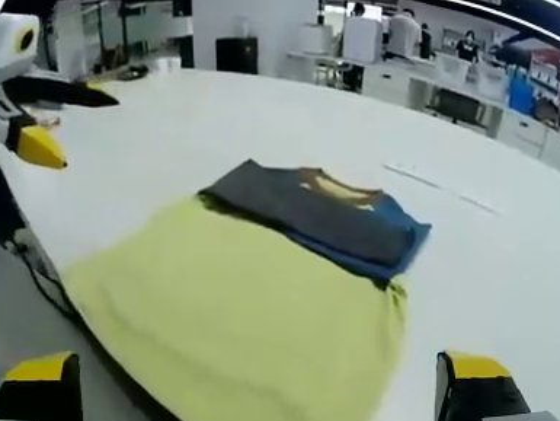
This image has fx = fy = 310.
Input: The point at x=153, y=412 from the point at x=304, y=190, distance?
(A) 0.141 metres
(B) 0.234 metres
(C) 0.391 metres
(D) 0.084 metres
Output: (C) 0.391 metres
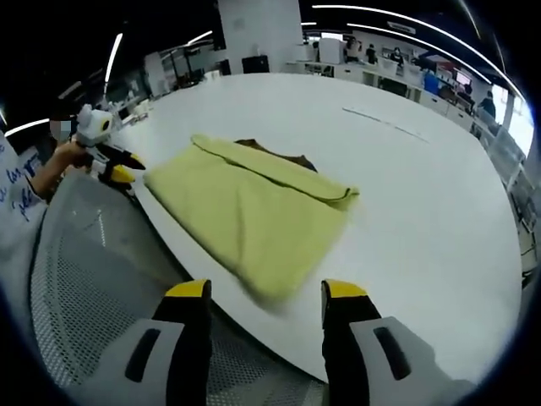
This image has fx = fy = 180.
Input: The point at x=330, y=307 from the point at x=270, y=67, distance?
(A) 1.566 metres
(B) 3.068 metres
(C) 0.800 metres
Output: (B) 3.068 metres
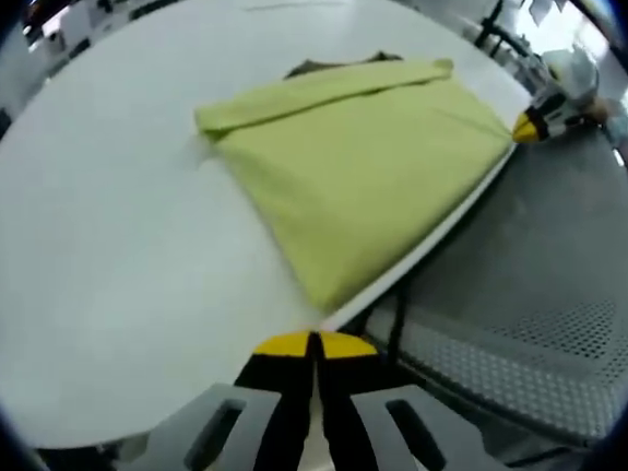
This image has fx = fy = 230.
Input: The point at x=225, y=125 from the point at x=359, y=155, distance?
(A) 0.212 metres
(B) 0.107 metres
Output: (B) 0.107 metres
